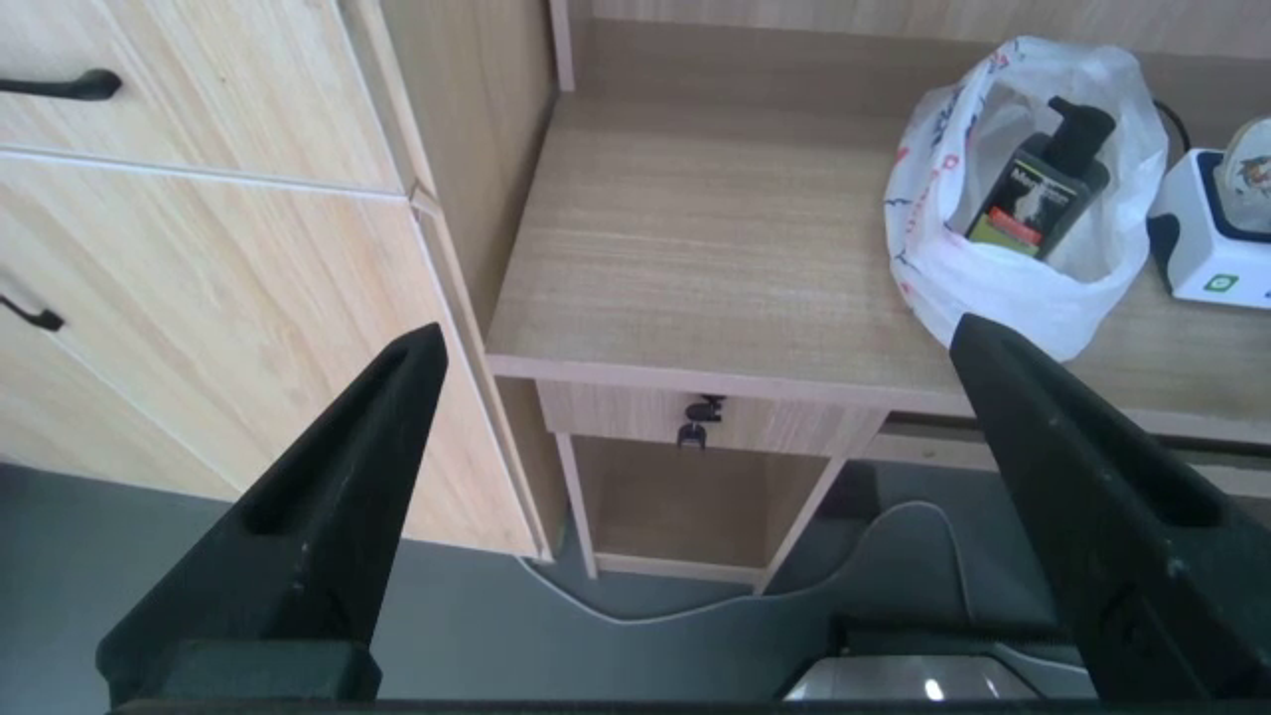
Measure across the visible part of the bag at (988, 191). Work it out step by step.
Actual span ≈ 18.7 cm
Edge pixels: (890, 179), (1148, 211)
Span in pixels = √((1148 - 890)² + (211 - 179)²) = 260 px
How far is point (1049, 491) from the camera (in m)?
0.10
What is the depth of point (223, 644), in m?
0.07
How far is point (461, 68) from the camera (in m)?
0.43
